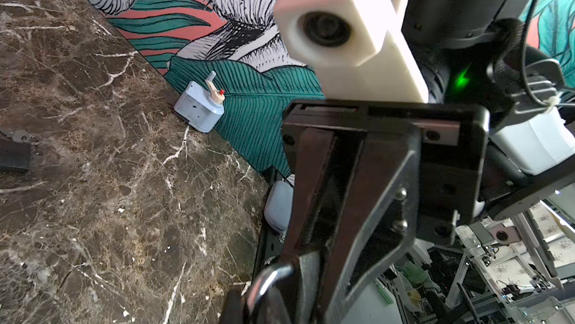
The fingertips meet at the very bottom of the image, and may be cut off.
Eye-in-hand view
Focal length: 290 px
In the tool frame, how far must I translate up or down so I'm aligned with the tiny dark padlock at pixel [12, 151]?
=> down by 5.8 centimetres
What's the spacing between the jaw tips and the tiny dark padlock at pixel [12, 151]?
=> 33.3 centimetres
